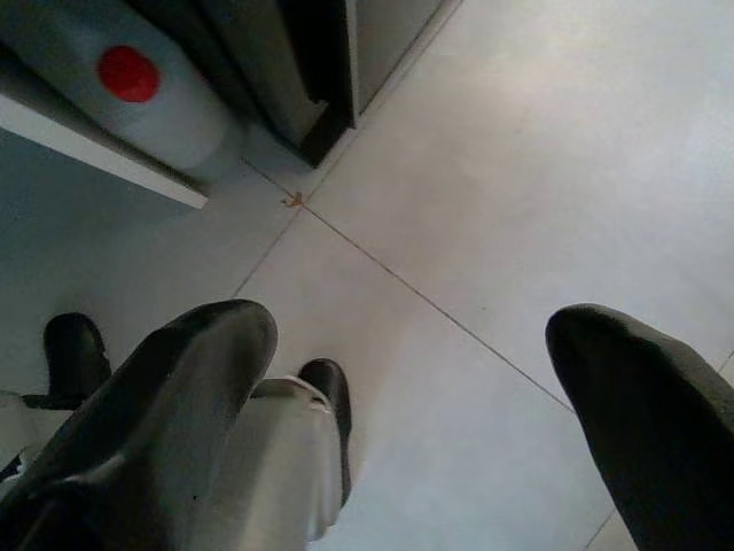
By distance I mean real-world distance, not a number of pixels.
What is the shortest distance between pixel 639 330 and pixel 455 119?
60.4 centimetres

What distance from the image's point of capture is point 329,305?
622 mm

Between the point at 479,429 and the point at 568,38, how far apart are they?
0.55 metres

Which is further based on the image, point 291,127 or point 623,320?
point 291,127

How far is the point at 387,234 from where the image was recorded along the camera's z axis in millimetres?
628

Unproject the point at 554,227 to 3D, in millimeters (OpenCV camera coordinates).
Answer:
(253, -59, 628)

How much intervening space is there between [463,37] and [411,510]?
0.65 meters

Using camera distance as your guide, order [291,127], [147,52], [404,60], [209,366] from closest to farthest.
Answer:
[209,366], [147,52], [291,127], [404,60]

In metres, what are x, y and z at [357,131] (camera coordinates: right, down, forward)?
(-0.014, -0.192, 0.638)

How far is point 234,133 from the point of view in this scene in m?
0.60

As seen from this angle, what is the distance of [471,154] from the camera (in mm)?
636

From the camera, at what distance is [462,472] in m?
0.61

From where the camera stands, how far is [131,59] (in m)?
0.40

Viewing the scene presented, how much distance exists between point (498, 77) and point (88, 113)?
50.4 centimetres

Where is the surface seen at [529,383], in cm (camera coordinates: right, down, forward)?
(21.4, 14.9, 61.5)

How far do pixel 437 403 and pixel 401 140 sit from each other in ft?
1.17

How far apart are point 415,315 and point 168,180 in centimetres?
34.6

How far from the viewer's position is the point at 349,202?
2.072 feet

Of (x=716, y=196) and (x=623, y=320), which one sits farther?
(x=716, y=196)

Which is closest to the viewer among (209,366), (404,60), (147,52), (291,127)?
(209,366)

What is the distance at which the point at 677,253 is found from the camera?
0.63m

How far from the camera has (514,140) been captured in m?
0.64

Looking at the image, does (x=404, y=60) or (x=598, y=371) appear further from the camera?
(x=404, y=60)
